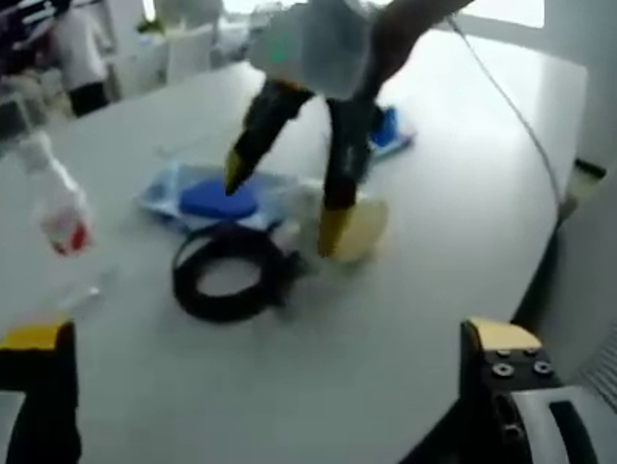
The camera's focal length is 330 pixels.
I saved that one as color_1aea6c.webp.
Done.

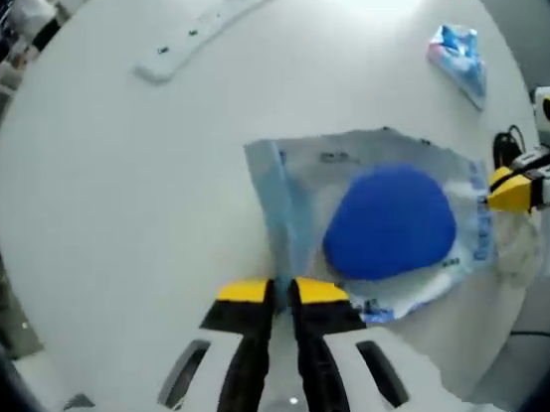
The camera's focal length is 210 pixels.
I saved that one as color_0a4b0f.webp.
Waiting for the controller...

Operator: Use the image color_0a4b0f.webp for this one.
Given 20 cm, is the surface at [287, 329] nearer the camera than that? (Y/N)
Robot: Y
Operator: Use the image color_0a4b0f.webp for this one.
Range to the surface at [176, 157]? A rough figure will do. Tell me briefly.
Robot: The surface at [176, 157] sits 14 cm from the camera.
